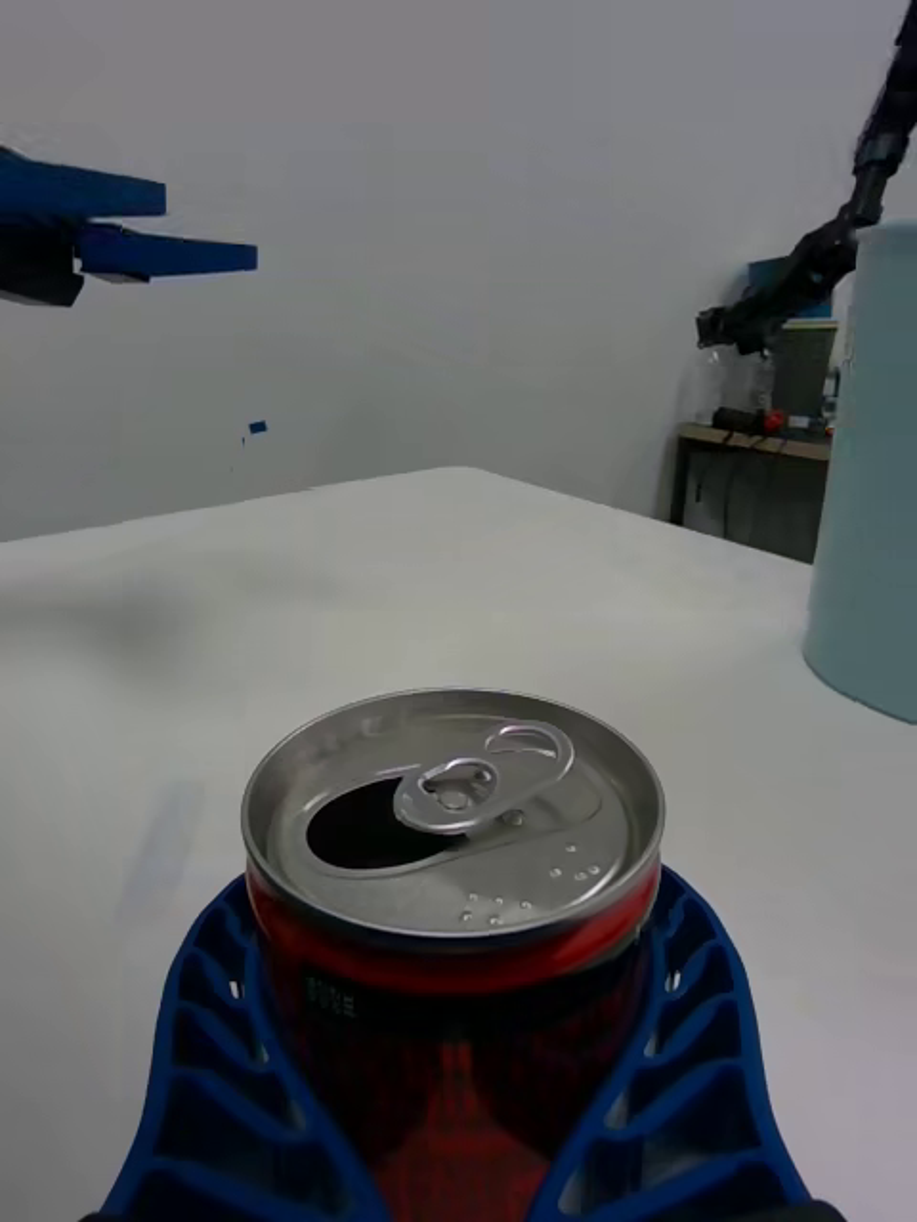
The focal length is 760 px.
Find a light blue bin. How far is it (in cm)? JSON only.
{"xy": [864, 587], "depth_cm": 36.6}
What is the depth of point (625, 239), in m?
1.616
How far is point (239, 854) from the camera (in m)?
0.292
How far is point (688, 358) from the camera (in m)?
1.830
